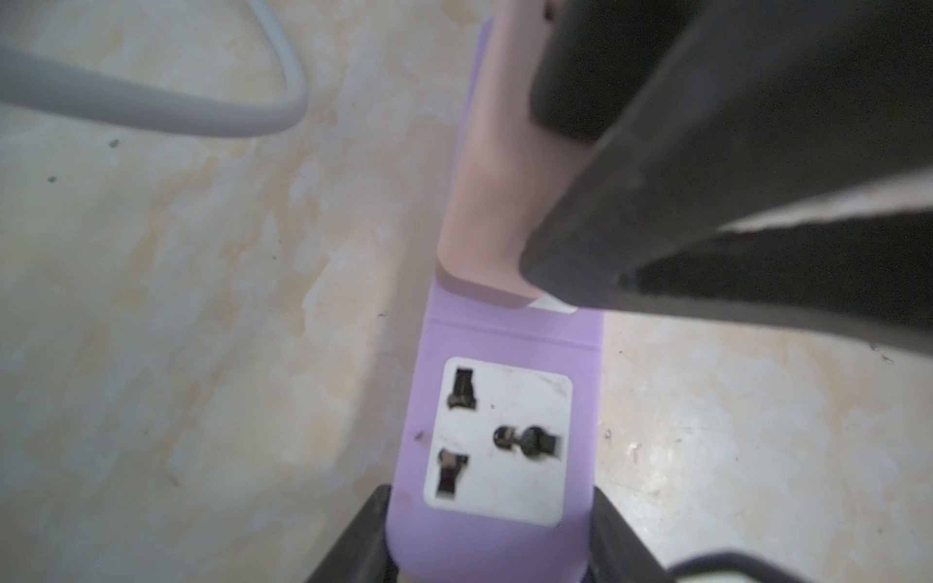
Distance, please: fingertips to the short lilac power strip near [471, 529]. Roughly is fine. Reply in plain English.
Around 3 centimeters to the short lilac power strip.
